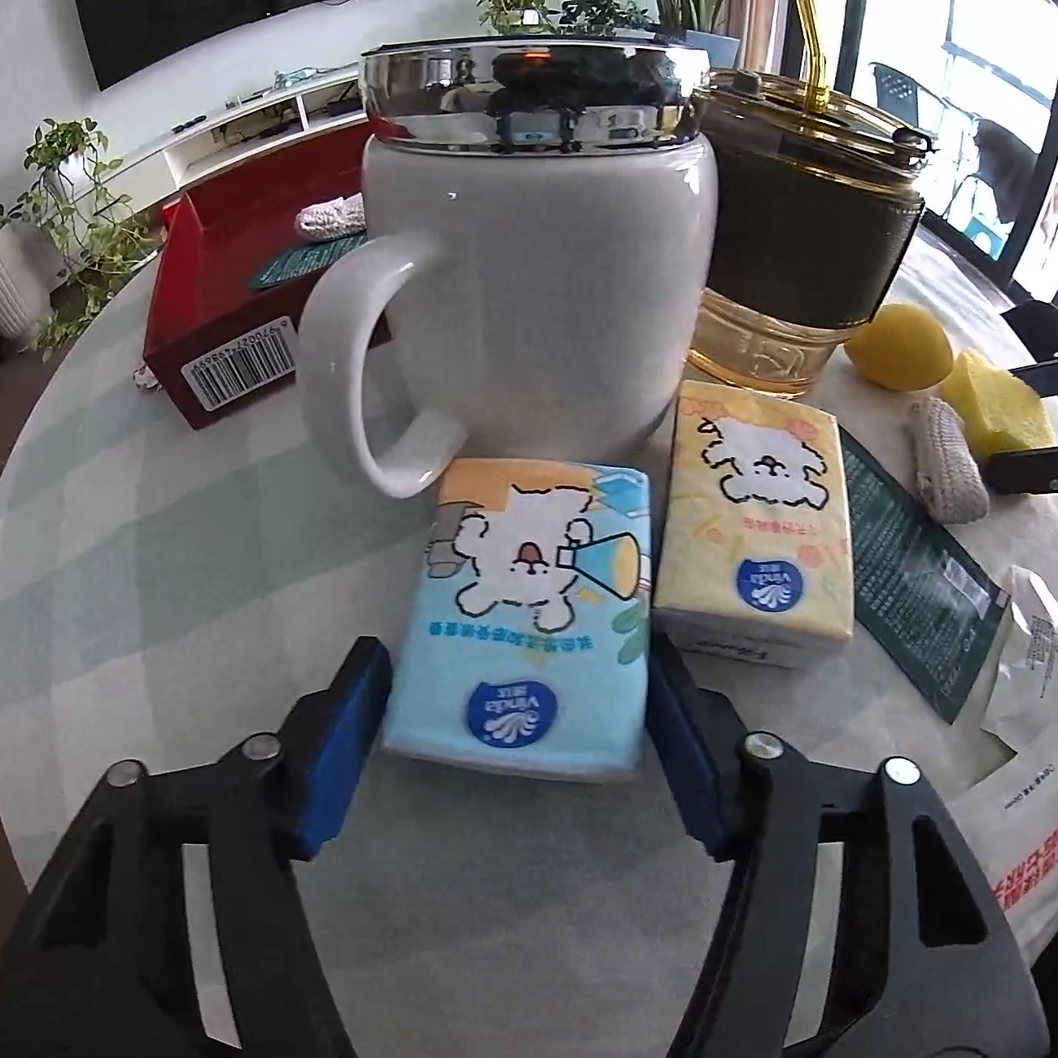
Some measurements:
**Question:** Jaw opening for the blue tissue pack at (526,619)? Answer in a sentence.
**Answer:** To fit around the blue tissue pack at (526,619), the fingers should spread 51 mm.

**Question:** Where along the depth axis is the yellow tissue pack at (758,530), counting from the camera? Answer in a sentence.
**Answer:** The depth of the yellow tissue pack at (758,530) is 110 mm.

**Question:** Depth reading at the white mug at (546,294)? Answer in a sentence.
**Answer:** From the viewpoint of this photo, the white mug at (546,294) is 87 mm away.

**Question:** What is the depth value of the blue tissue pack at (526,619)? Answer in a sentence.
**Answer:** The blue tissue pack at (526,619) lies at roughly 103 mm from the camera.

